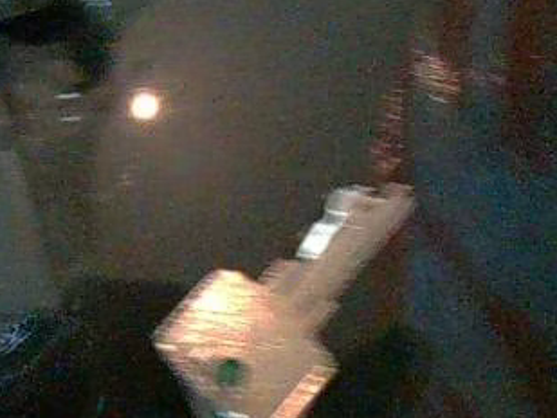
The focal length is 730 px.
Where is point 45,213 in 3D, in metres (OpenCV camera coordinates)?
(-0.046, 0.001, 0.144)

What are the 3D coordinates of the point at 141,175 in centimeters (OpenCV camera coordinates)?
(-2.8, -0.7, 14.7)

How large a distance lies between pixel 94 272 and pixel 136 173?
2.2 centimetres

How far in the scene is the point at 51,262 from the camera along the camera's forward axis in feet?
0.465

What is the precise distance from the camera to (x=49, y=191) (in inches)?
5.71

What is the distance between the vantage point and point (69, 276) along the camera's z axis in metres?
0.141

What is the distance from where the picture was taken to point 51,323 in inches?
3.51

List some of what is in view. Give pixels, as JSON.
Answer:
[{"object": "single key", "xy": [264, 325]}]

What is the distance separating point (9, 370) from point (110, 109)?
81mm

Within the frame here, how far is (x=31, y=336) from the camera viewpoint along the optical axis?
85 millimetres

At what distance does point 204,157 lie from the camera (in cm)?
14.8

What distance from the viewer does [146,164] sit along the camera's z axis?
5.80 inches

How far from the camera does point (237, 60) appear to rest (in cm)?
15.3
